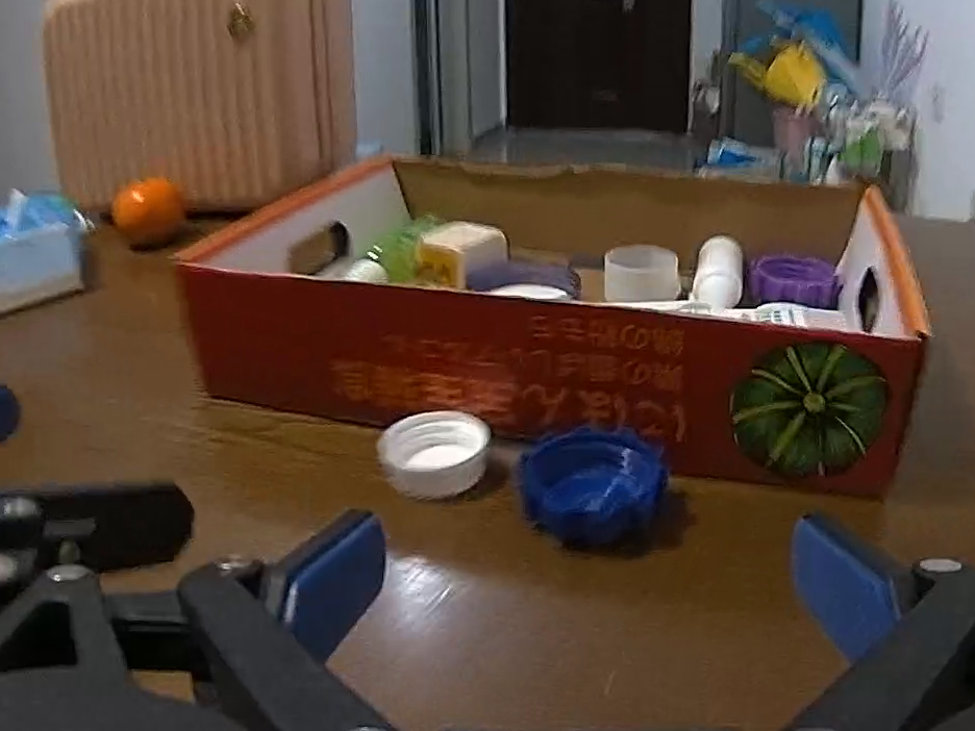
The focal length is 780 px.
Width of the blue cap at (x=591, y=499) please. (Unit: centimetres) Answer: About 5.2cm.
Width of the white cap at (x=435, y=454) please. (Unit: centimetres) Answer: About 4.4cm.
What's the depth of the blue cap at (x=591, y=499) in this frame? (Unit: centimetres) Answer: 27.2cm from the camera.
Could you tell me how far apart the blue cap at (x=591, y=499) and the tissue pack at (x=18, y=267) really are? (Unit: centimetres) Answer: Estimated: 47.0cm.
Measure how far the red cardboard box at (x=485, y=359) and the pink suitcase at (x=194, y=67) are from each other. (Unit: centimetres) Answer: Somewhere around 47.4cm.
Report the depth value at the red cardboard box at (x=485, y=359). (Unit: centimetres) Answer: I'd say 30.2cm.
